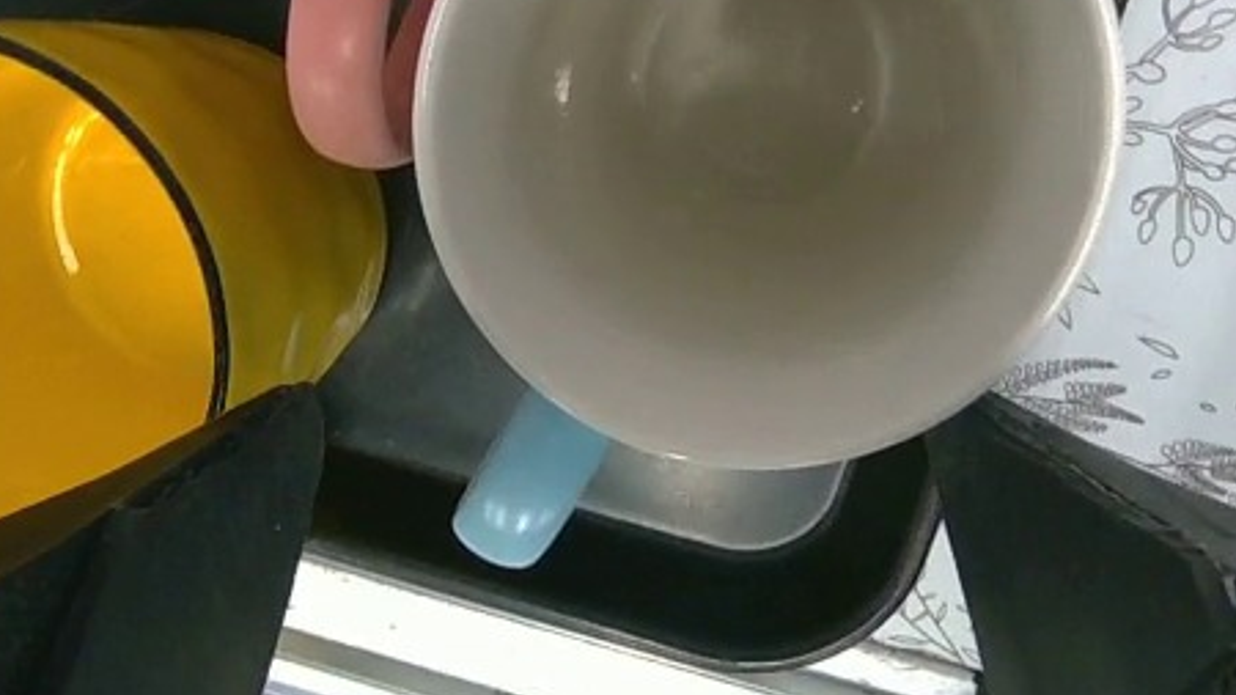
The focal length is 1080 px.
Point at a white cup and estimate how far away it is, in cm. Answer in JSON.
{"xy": [770, 108], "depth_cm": 18.0}
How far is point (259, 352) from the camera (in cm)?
17.2
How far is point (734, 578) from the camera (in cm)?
24.5
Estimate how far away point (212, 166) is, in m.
0.164
